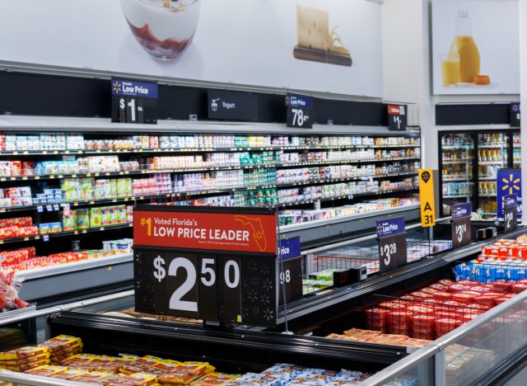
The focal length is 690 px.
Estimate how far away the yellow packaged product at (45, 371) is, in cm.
291.4
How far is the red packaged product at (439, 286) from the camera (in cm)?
487.5
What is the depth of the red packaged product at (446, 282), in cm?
505.1
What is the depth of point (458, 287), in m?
4.750
